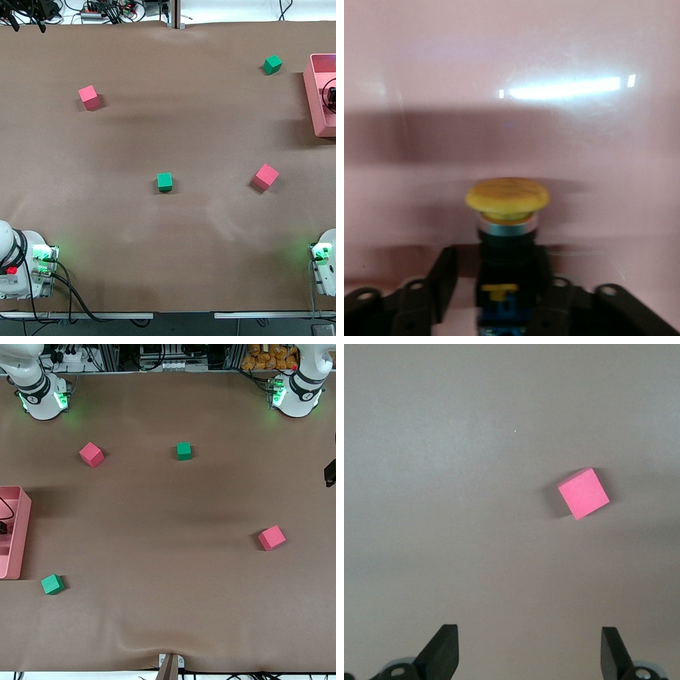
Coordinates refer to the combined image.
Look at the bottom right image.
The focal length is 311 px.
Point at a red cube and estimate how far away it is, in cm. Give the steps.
Position in the image: (583, 494)
Edges: (573, 473), (593, 511)
Apparent size = √((593 - 573)² + (511 - 473)²) = 43 px
True size ≈ 6.6 cm
Depth = focal length · true size / apparent size = 311 · 6.6 / 43 = 47.7 cm
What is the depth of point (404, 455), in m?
0.517
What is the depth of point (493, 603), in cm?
57.9
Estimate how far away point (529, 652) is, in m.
0.604
